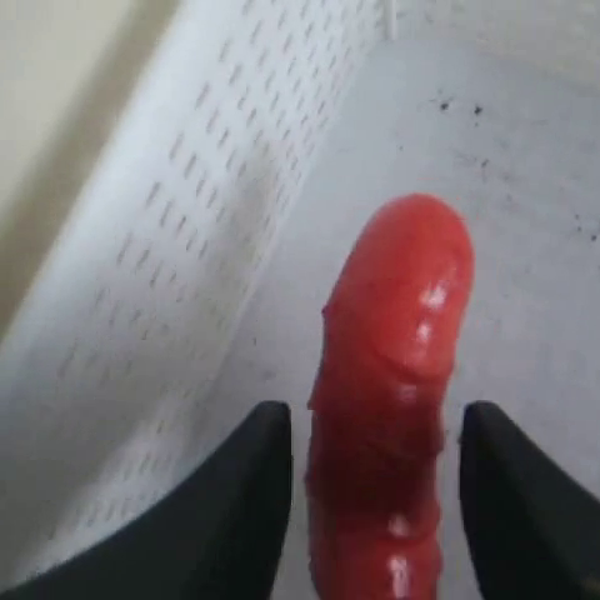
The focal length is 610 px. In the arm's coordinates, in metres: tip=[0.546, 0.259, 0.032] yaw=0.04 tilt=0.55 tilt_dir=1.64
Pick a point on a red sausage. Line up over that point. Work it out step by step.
Red sausage: pixel (395, 325)
Spot straight below the gripper: (381, 448)
Gap right in the picture ≈ 0.002 m
Gap up in the picture ≈ 0.021 m
Picture right, in the arm's axes = (cos(yaw), sin(yaw)) = (cos(0.04), sin(0.04)) = (0.999, 0.040)
Picture up, in the arm's axes = (-sin(yaw), cos(yaw)) = (-0.040, 0.999)
Move = gap right × picture right + gap up × picture up = 0.002 × (0.999, 0.040) + 0.021 × (-0.040, 0.999) = (0.001, 0.021) m
Goal = tip + move = (0.546, 0.259) + (0.001, 0.021) = (0.547, 0.280) m
Distance to move = √(0.001² + 0.021²) = 0.021 m
Already lined up (within 0.02 m)? 0.021 ≥ 0.02, so no
